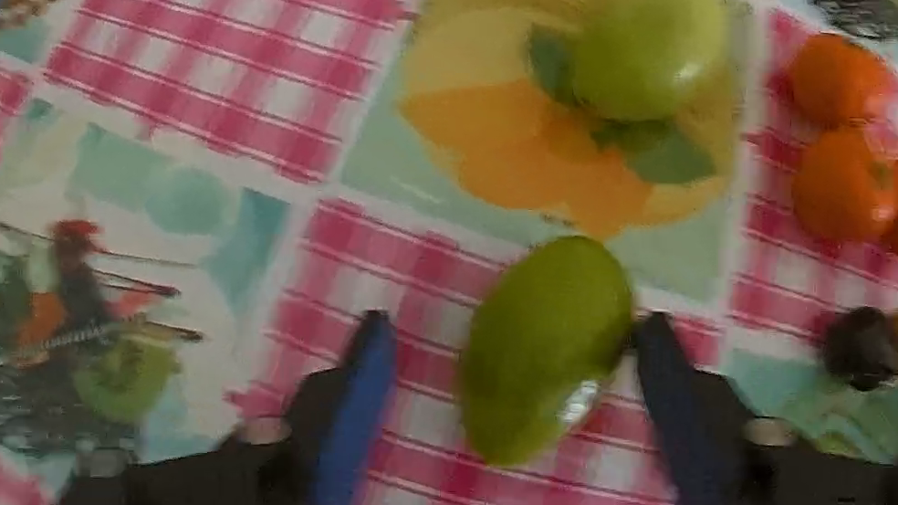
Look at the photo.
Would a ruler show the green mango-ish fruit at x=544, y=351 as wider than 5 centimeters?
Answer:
no
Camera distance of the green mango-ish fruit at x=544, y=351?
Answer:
The green mango-ish fruit at x=544, y=351 sits about 10.7 centimeters away.
